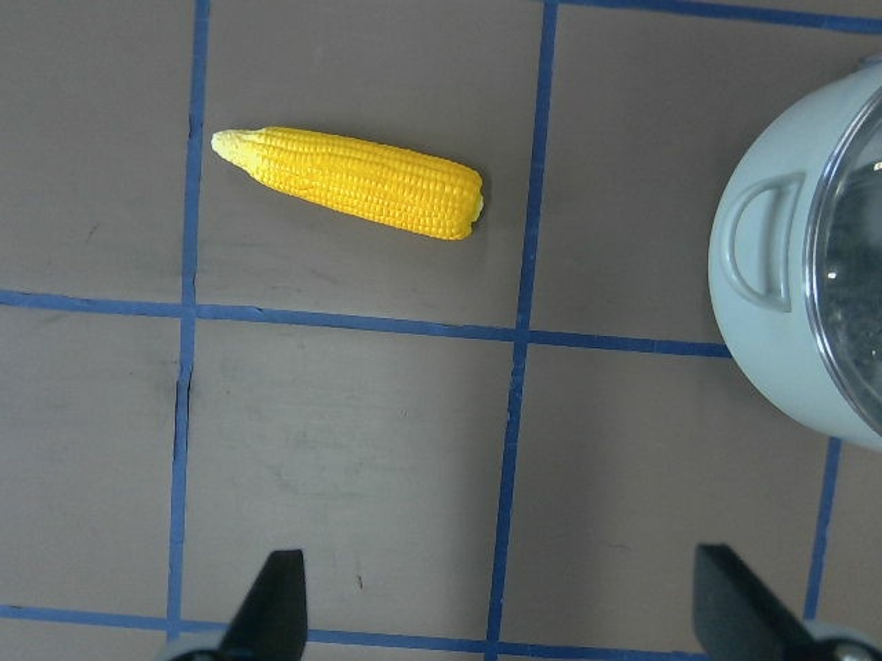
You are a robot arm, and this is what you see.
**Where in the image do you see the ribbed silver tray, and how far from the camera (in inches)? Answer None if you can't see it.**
None

